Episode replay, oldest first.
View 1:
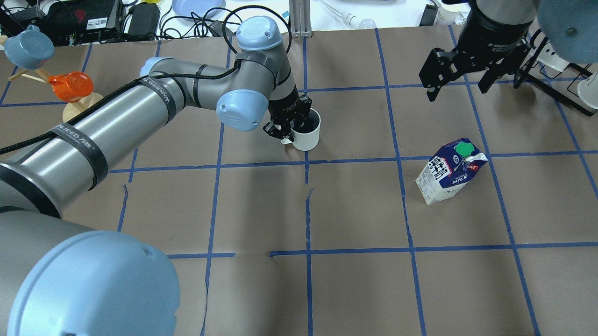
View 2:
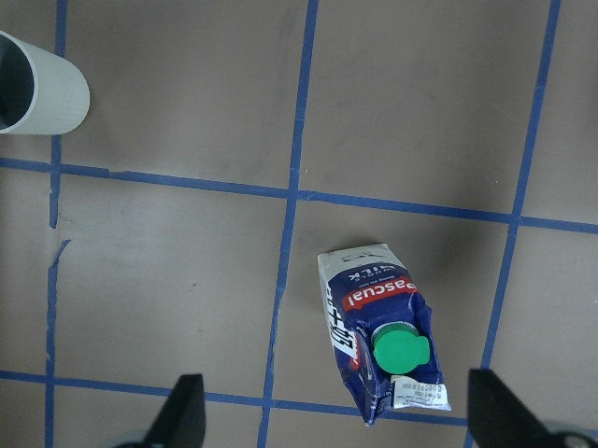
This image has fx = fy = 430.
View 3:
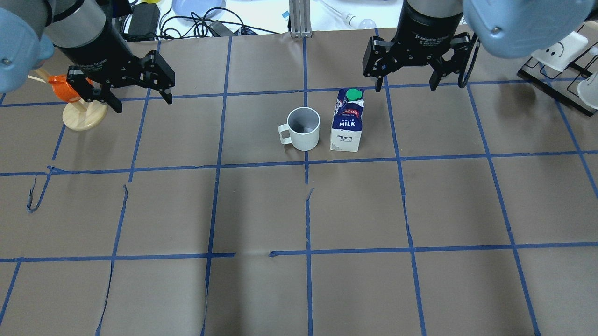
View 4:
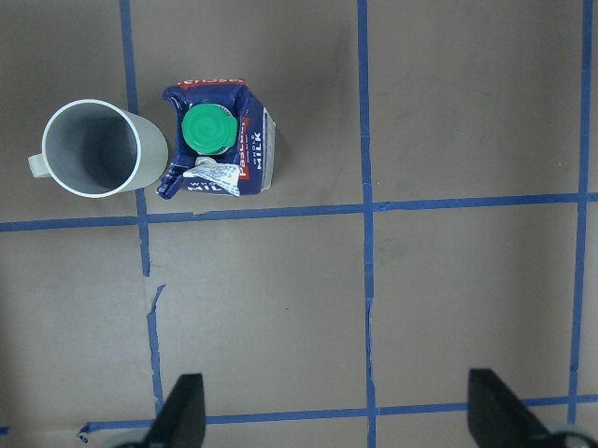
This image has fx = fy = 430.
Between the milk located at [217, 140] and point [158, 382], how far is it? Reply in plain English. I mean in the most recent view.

About 34.4 cm.

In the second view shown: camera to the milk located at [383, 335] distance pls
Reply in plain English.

Its depth is about 27.7 cm.

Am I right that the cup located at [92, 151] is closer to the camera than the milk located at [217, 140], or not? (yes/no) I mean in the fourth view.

no

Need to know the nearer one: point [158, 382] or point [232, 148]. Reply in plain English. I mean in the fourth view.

Point [232, 148] is in front.

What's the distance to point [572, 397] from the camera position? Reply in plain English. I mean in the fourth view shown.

Somewhere near 50.8 cm.

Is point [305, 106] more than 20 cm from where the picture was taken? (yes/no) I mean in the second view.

yes

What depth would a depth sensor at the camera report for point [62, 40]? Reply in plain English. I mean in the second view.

About 42.4 cm.

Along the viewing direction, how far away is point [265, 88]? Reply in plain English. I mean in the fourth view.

45.3 cm, roughly.

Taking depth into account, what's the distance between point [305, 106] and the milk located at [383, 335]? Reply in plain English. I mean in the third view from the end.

The distance is about 25.2 cm.

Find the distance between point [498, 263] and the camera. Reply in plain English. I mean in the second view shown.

Around 46.6 cm.

